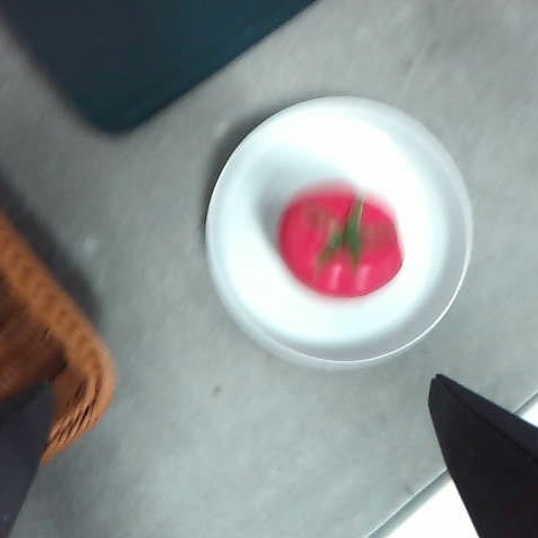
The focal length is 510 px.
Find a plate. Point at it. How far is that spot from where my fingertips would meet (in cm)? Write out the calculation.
Where the fingertips would meet: pixel (247, 392), depth ≈ 12.3 cm
Plate: pixel (247, 281), depth ≈ 36.7 cm
Forward = object depth − fingertip depth = 36.7 − 12.3 = 24.4 cm
Right of the fingertips ≈ 0.1 cm
Down from the fingertips ≈ -2.1 cm
Straight-line distance = √(forward² + right² + down²) = √(24.4² + 0.1² + (-2.1)²) = 24.5 cm
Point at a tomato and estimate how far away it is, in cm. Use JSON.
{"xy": [339, 240], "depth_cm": 31.9}
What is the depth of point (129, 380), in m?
0.363
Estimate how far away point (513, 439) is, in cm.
9.0
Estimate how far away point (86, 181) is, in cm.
36.0
